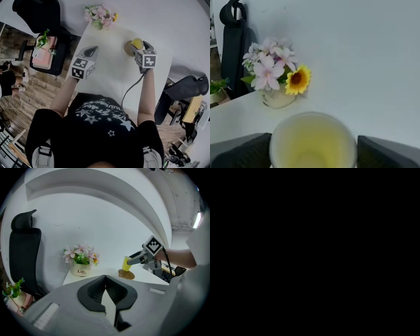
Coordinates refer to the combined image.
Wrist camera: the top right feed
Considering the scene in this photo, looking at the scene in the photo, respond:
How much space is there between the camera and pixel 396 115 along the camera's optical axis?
19.2 centimetres

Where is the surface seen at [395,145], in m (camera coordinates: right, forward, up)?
(0.052, 0.058, -0.040)

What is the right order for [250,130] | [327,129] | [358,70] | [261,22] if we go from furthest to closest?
[261,22], [250,130], [358,70], [327,129]

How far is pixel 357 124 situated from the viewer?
269 millimetres

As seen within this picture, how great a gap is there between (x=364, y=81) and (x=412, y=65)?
0.10 m

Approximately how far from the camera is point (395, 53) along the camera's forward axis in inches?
6.36

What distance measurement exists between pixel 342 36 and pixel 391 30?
9.7 centimetres

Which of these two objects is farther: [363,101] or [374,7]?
[363,101]

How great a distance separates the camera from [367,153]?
2.60 inches

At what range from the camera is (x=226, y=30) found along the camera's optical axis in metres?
0.65

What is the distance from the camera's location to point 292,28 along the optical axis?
0.32 m

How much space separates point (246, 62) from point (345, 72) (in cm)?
25.4

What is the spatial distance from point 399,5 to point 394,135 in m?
0.25

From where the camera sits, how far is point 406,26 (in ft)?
0.44

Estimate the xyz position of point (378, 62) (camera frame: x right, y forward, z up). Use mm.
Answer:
(117, 188, 39)

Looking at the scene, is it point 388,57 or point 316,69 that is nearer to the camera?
point 388,57

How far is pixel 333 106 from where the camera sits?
0.31 m
